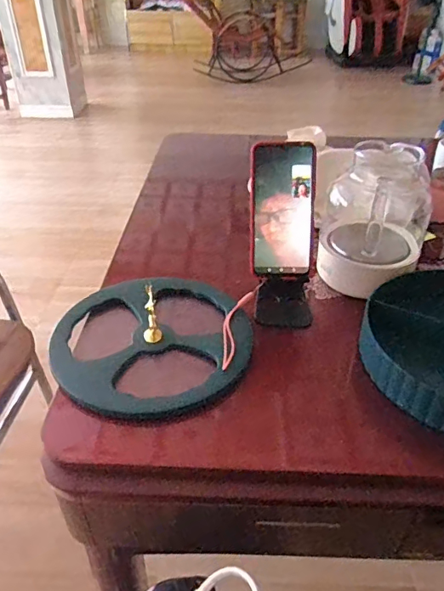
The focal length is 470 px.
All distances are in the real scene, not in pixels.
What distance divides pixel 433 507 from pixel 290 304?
0.290m

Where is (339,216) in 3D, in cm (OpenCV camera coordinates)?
(16.4, -11.0, 65.9)

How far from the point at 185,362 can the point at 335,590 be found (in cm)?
77.8

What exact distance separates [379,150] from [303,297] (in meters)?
0.226

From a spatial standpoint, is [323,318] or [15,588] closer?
[323,318]

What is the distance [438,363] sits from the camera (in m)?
0.519

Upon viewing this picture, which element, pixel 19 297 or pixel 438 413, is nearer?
pixel 438 413

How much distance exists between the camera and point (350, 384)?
610mm

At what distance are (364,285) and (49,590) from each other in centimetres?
105.5

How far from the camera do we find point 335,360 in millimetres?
632

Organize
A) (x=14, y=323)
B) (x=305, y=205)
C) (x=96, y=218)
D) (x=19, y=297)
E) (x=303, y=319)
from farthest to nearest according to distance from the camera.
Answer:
1. (x=96, y=218)
2. (x=19, y=297)
3. (x=14, y=323)
4. (x=303, y=319)
5. (x=305, y=205)

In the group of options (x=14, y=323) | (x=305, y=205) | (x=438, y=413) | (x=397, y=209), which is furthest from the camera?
(x=14, y=323)

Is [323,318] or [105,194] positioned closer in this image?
[323,318]

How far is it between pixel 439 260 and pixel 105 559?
63.0cm

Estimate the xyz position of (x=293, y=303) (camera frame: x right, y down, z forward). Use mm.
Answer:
(98, 11, 648)

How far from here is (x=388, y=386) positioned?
51.0 centimetres

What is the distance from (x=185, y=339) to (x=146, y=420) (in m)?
0.113

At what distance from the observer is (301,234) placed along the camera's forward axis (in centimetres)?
57.4

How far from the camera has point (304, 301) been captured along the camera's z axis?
65.1cm

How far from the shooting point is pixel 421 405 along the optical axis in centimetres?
48.3

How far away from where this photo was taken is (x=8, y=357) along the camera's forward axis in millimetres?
986

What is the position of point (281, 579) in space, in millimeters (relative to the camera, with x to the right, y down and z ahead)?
(128, 618, 1029)

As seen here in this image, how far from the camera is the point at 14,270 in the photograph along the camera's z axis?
2.171 m
